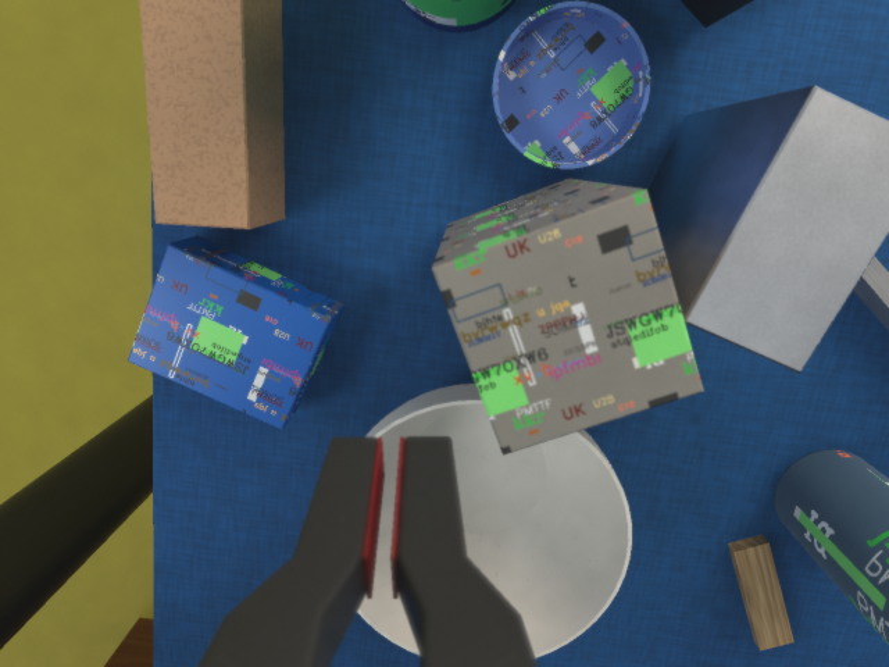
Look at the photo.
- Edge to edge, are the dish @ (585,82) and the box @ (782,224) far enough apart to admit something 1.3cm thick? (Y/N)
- Y
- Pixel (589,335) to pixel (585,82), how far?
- 15.8cm
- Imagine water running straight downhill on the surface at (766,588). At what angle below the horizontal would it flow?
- 0 deg
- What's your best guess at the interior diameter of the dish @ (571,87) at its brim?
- 6.4cm
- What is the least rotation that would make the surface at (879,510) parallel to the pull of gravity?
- 0 deg
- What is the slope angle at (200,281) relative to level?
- 0 deg
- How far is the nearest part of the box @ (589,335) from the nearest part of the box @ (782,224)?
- 0.5cm
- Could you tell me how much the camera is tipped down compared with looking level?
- 74 deg
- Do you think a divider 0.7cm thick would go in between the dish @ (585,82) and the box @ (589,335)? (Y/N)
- N
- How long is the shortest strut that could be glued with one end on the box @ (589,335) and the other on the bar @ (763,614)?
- 16.1cm
